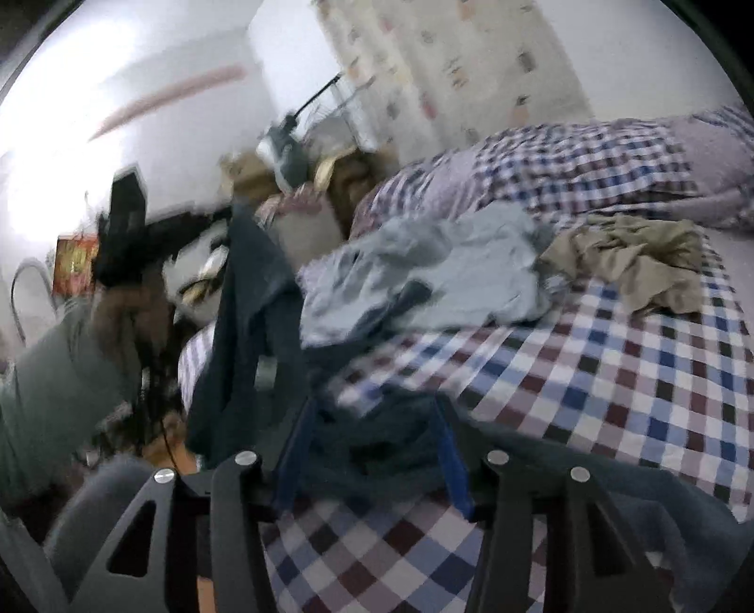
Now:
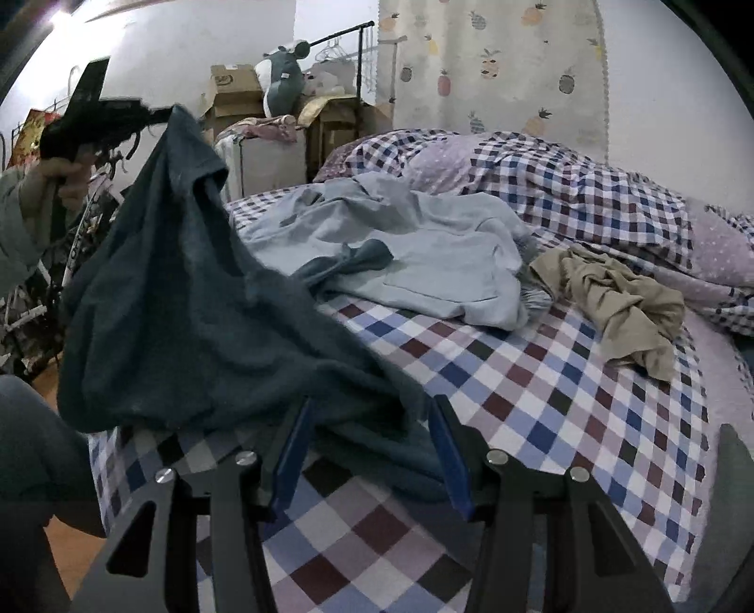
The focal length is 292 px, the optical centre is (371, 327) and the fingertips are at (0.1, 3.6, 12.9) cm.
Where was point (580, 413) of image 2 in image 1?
[609, 369]
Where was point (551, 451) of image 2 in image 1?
[585, 408]
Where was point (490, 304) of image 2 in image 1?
[513, 304]
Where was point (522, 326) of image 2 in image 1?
[546, 311]
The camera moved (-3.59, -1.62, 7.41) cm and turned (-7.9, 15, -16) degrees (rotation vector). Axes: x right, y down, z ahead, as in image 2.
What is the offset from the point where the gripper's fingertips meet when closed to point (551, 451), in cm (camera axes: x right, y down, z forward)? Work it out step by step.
Same point in image 1: (585, 408)
Lens distortion: large, but it mostly cancels out here
Corrected for the turn = (585, 408) rotated by (7.9, -15, 16) degrees = (461, 396)
Shift in x = 461 − 551 = -90 px
Pixels from centre = 461 − 371 = 90 px
Depth = (focal length × move right − pixels from centre × move ahead) ÷ shift = (292 × (-3.59) − 90 × 7.41) ÷ (-90) = (-1048.28 − 666.9) ÷ (-90) = -1715.18 ÷ (-90) = 19.1 cm
Right of the camera ≈ 14.8 cm
Down from the camera ≈ 10.1 cm
Offset = (right, down, depth) − fingertips = (14.8, 10.1, 19.1) − (0.1, 3.6, 12.9) = (14.7, 6.5, 6.2) cm
Between the fingers? no
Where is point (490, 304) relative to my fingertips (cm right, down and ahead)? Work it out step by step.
Same point in image 1: (513, 304)
Lens distortion: too large to triangulate
Depth ≈ 32.2 cm
Right of the camera ≈ 14.0 cm
Down from the camera ≈ -2.8 cm
Offset = (right, down, depth) − fingertips = (14.0, -2.8, 32.2) − (0.1, 3.6, 12.9) = (13.9, -6.4, 19.3) cm
Between the fingers? no
